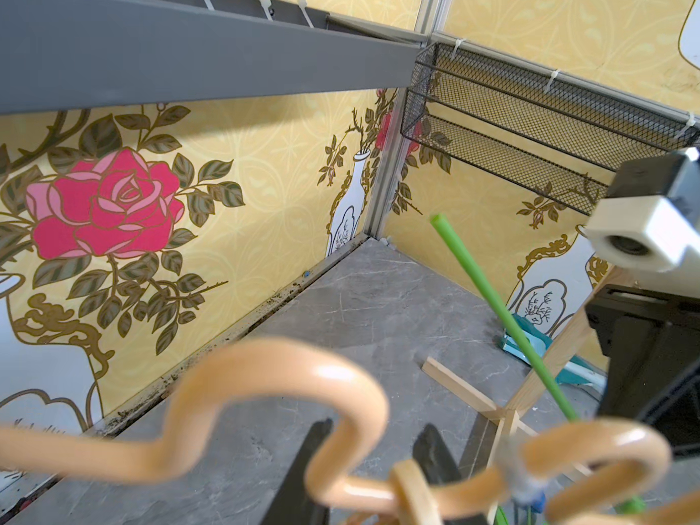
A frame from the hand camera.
My fingers vs the peach peg at [417, 507]: how far apart, left to right? Reply in plain English. -> Seen from the wrist camera, the peach peg at [417, 507] is offset from the fingertips by 0.9 centimeters right.
how far do my fingers have to go to hit the bar at [341, 412], each way
Reply in plain English. -> The fingertips will meet the bar at [341, 412] after a gripper-frame move of 0.5 centimeters left, 3.8 centimeters up and 2.2 centimeters back.
